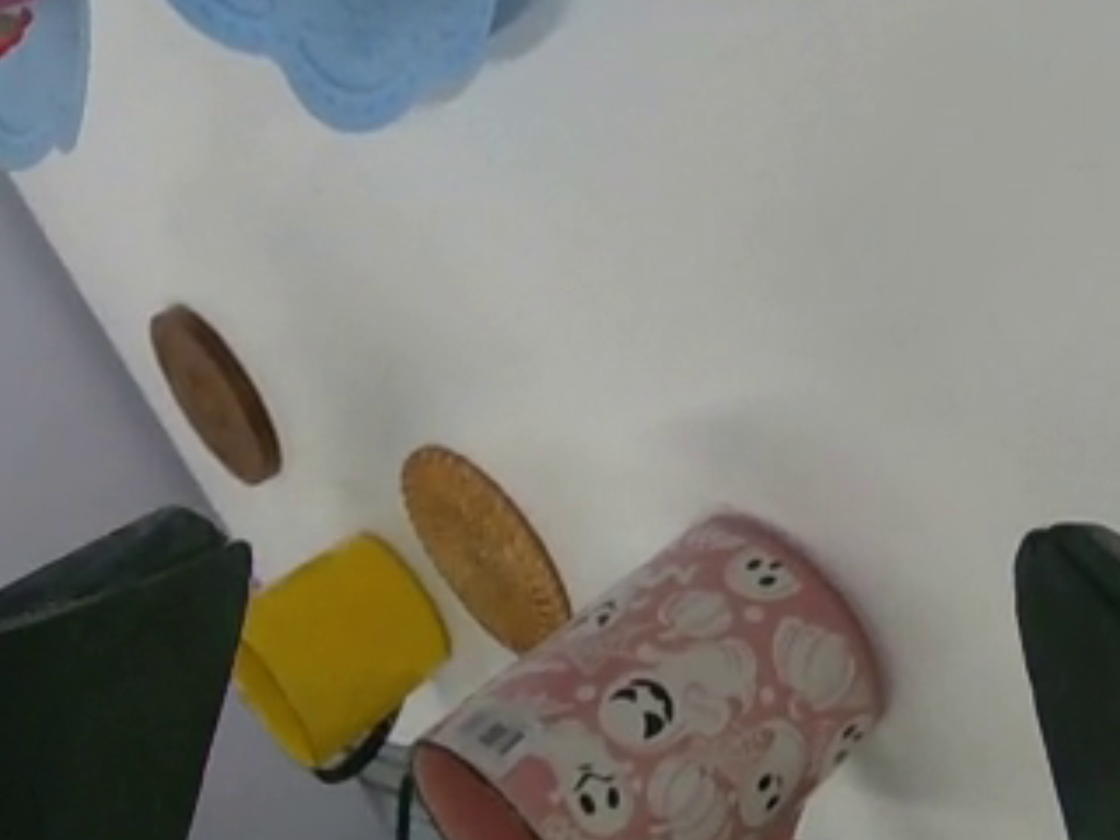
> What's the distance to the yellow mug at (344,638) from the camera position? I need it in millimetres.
Looks like 648 millimetres.
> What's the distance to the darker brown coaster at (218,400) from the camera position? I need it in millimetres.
Looks like 738 millimetres.
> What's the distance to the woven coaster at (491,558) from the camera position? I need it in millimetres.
Looks like 578 millimetres.
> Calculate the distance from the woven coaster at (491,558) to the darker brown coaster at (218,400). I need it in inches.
Just about 9.4 inches.
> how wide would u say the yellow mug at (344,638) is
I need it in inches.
Probably around 3.9 inches.
